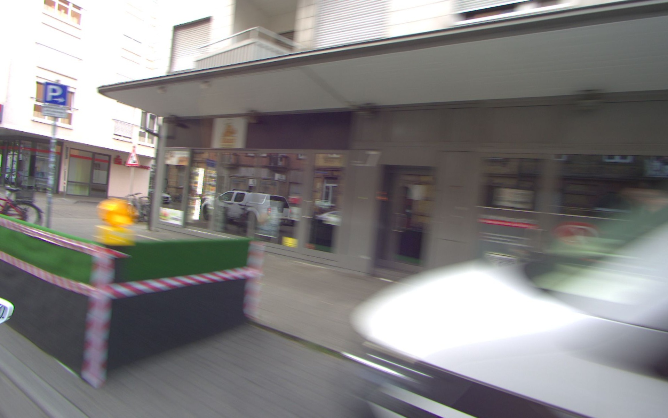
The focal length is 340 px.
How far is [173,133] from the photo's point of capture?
10399mm

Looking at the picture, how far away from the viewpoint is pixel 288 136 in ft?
26.8

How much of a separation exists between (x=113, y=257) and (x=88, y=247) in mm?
1115

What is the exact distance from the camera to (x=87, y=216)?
1388 centimetres

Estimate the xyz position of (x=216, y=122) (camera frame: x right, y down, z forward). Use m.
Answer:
(-3.27, -2.54, 9.46)

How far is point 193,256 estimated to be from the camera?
753 centimetres

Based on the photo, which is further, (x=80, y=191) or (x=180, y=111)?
(x=80, y=191)

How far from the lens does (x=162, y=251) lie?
25.3ft

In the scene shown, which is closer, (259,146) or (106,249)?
(106,249)

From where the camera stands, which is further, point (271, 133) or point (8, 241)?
point (271, 133)

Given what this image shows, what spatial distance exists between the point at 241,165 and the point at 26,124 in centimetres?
1376

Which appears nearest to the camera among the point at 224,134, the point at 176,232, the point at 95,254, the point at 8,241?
the point at 8,241

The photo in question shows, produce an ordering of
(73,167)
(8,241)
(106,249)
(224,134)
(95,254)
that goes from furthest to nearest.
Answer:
(73,167)
(224,134)
(106,249)
(95,254)
(8,241)

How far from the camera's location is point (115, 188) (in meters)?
24.5

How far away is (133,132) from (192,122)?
16024 mm

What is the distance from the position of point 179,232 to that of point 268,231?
3380 millimetres

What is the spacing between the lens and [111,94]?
8.93m

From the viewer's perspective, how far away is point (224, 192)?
965 centimetres

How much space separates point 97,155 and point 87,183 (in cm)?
427

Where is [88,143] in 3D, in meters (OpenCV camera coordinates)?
(-14.84, -4.32, 20.65)

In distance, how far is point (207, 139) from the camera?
31.7 feet

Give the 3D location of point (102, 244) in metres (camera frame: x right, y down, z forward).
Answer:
(-5.33, 0.56, 7.83)

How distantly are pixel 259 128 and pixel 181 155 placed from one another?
319cm
